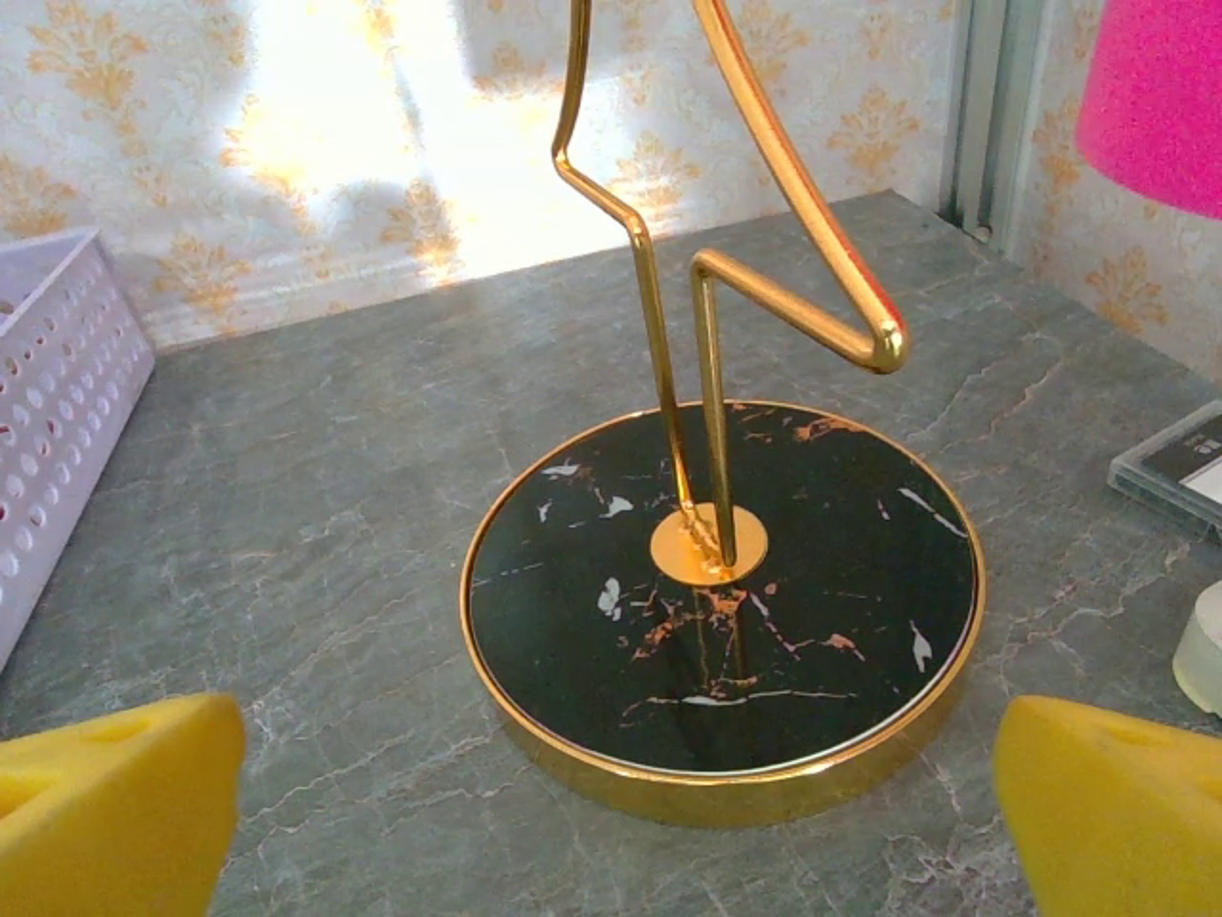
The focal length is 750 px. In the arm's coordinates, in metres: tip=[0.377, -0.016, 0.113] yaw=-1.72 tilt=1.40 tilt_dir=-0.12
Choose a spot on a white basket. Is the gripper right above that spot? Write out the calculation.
White basket: at (73, 352)
Going straight down, the gripper lands: below the image
Error right in the image ≈ -0.267 m
Error up in the image ≈ 0.252 m
Image right, in the arm's axes = (cos(yaw), sin(yaw)) = (cos(-1.72), sin(-1.72)) = (-0.149, -0.989)
Image up, in the arm's axes = (-sin(yaw), cos(yaw)) = (0.989, -0.149)
Move = error right · image right + error up · image up = -0.267 · (-0.149, -0.989) + 0.252 · (0.989, -0.149) = (0.289, 0.227) m
New position = tip + move = (0.377, -0.016) + (0.289, 0.227) = (0.666, 0.211) m
Distance to move = √(0.289² + 0.227²) = 0.367 m
Lined up (within 0.02 m)? 0.367 ≥ 0.02, so no
